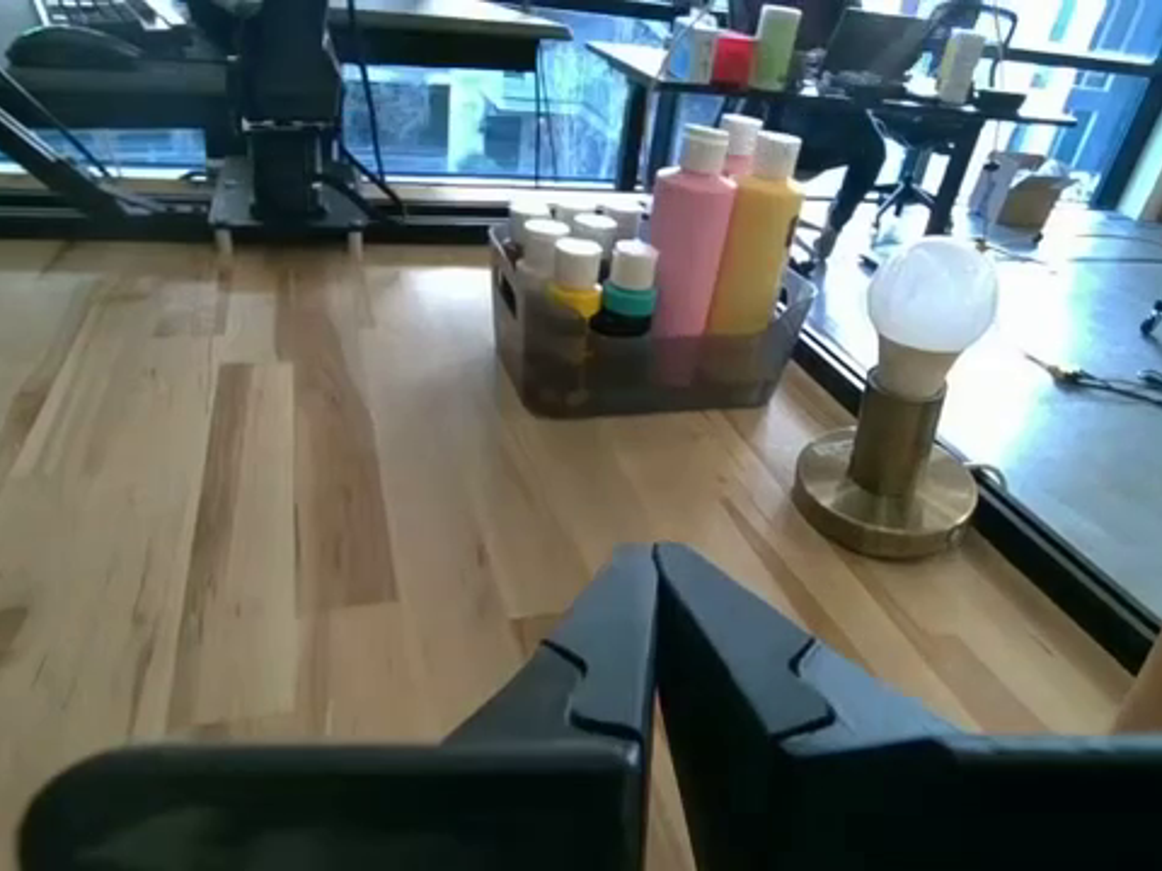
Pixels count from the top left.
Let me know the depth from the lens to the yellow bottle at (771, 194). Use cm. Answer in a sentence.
It's 47.5 centimetres away.

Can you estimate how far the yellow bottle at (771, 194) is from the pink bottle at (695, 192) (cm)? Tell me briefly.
About 4.8 centimetres.

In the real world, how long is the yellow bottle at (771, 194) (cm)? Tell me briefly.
Around 12.2 centimetres long.

